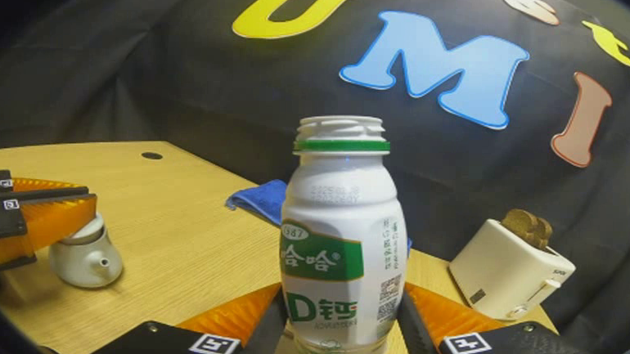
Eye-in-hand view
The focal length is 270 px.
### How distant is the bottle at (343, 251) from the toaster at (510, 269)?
360 millimetres

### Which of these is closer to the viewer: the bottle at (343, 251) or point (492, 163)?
the bottle at (343, 251)

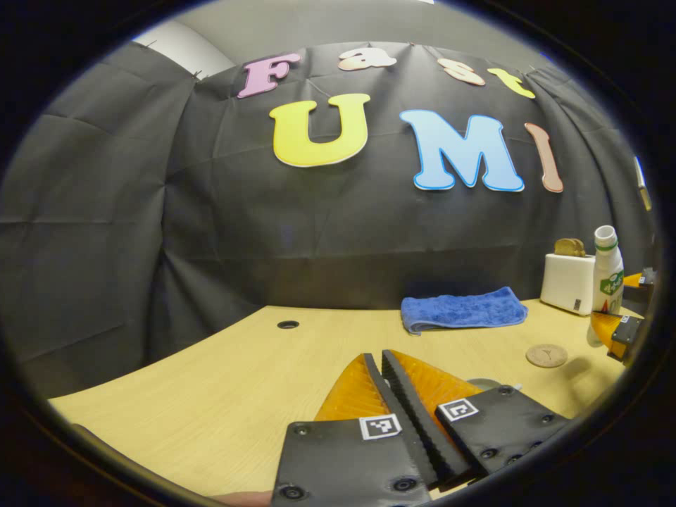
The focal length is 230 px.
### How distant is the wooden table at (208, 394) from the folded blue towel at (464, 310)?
581 millimetres

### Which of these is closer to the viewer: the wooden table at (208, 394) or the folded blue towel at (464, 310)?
the wooden table

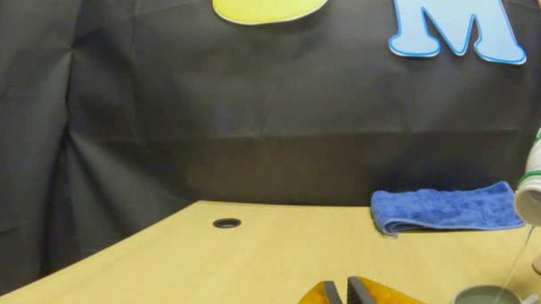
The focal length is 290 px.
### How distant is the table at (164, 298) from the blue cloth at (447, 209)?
516 millimetres

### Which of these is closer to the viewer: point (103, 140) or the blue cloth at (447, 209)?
the blue cloth at (447, 209)

